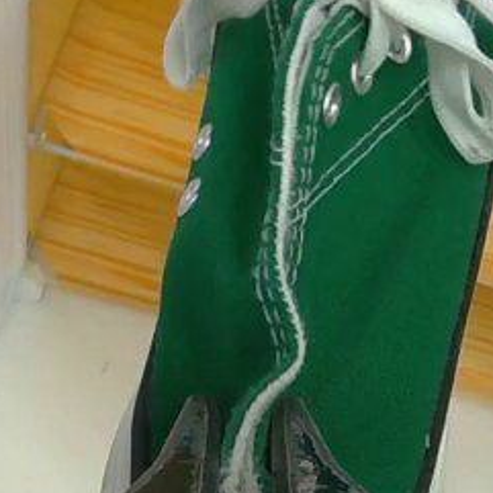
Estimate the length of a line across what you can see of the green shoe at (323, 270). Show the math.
Real span ≈ 6.6 cm
Edge pixels: (176, 232), (469, 308)
Span in pixels = √((469 − 176)² + (308 − 232)²) = 303 px
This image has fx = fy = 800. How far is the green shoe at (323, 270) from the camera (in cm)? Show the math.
Depth = focal length × real span ÷ span in pixels = 800 × 6.6 ÷ 303 = 17.4 cm
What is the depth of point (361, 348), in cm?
16.2
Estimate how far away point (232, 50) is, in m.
0.18
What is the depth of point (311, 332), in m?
0.16
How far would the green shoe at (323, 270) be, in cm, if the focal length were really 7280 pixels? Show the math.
Depth = focal length × real span ÷ span in pixels = 7280 × 6.6 ÷ 303 = 158.6 cm
